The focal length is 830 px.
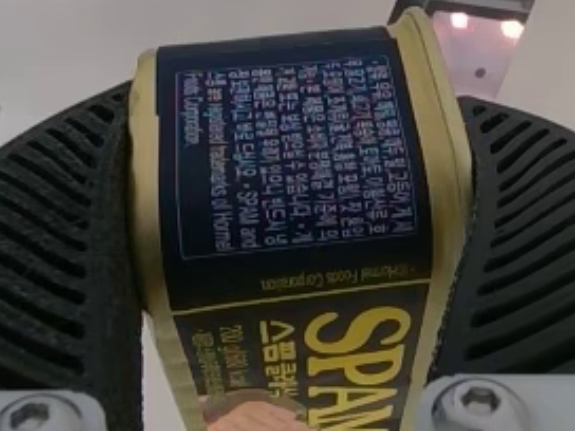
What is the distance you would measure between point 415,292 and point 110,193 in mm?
42

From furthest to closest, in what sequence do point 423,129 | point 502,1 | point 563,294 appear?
point 502,1, point 423,129, point 563,294

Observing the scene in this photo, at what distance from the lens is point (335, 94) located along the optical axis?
11.4 centimetres

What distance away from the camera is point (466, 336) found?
80 mm

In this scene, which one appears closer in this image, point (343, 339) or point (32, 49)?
point (343, 339)

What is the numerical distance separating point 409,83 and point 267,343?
1.62 inches

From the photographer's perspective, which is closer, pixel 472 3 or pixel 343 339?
pixel 343 339

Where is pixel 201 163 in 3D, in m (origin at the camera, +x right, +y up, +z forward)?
(-0.011, 0.007, 0.111)

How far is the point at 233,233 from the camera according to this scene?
108 millimetres

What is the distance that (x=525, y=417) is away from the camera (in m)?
0.064

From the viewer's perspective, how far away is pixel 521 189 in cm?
9.9

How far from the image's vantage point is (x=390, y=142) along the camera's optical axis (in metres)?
0.110

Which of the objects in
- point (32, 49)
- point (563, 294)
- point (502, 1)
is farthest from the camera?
point (32, 49)

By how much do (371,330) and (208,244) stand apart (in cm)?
2.7

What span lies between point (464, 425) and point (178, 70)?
71 millimetres

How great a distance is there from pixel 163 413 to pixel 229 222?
266 mm

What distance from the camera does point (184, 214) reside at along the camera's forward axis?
108 mm

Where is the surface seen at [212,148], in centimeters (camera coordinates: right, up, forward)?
(-1.0, 0.9, 11.1)

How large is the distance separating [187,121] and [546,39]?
235 millimetres

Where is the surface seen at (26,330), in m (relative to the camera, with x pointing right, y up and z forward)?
(-0.024, -0.011, 0.083)

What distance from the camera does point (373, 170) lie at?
109 millimetres

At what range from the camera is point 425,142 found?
11.0cm
